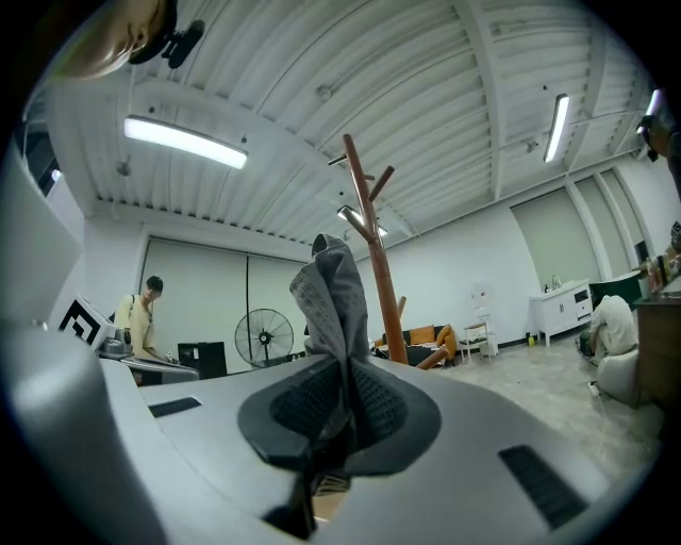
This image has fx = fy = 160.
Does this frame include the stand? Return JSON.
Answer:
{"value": true}
